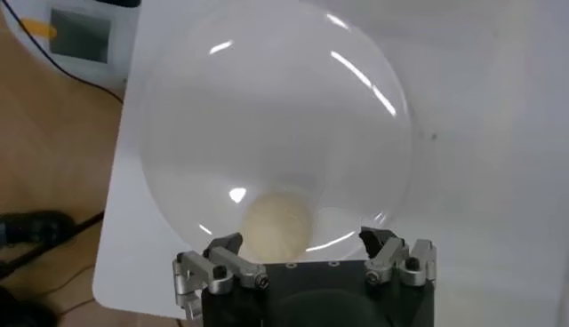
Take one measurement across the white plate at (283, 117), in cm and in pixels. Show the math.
Actual size ≈ 31.7 cm
Edges: (144, 127), (411, 133)
Apparent size = √((411 − 144)² + (133 − 127)²) = 267 px
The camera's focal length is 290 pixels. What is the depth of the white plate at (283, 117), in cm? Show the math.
Depth = focal length × actual size / apparent size = 290 × 31.7 / 267 = 34.4 cm
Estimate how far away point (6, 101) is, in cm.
99.4
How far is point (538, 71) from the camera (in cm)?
38.2
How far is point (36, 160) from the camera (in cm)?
100.7
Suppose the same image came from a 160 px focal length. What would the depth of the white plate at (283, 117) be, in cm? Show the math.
Depth = focal length × actual size / apparent size = 160 × 31.7 / 267 = 19.0 cm
